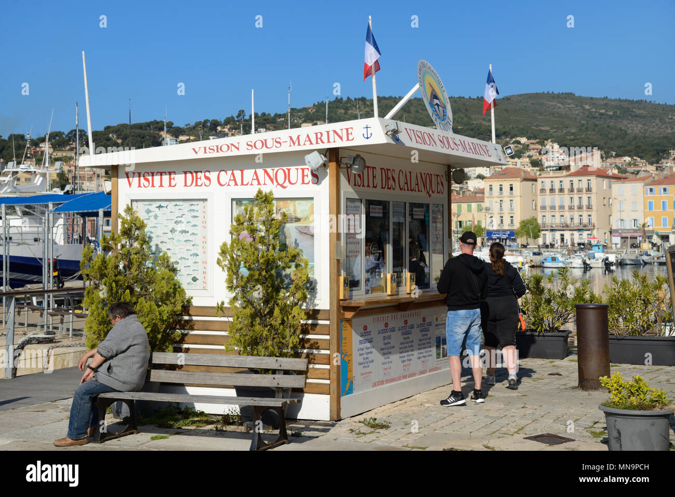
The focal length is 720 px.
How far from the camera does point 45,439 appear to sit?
6984 millimetres

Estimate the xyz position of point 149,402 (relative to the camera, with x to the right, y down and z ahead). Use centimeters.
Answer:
(-215, 176, 821)

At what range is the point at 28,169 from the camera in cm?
3434

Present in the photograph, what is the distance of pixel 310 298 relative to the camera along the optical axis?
26.1ft

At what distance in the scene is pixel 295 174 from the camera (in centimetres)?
808

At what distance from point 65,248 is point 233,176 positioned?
19.1 m

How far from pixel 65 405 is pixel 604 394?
678cm

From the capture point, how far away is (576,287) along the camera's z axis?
12.9 m

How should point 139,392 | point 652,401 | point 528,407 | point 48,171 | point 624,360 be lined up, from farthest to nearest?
point 48,171, point 624,360, point 528,407, point 139,392, point 652,401

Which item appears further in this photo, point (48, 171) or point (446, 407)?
point (48, 171)

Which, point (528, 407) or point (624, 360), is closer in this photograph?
point (528, 407)

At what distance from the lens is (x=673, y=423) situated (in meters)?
7.45

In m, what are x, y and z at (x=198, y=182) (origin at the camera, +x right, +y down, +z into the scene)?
(-1.66, -0.78, 8.55)

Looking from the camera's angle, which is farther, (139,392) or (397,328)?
(397,328)

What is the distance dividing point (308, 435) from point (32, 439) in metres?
2.66

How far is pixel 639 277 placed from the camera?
13.5 meters

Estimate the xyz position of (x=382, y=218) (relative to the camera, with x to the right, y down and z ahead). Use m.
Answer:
(0.55, -0.37, 8.79)

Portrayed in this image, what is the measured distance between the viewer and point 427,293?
9703 millimetres

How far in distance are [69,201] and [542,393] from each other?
1297 centimetres

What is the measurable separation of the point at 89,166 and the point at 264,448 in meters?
4.50

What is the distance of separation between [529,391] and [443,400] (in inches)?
61.8

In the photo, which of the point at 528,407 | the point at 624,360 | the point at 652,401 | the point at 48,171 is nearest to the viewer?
the point at 652,401

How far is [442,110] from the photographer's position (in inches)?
404
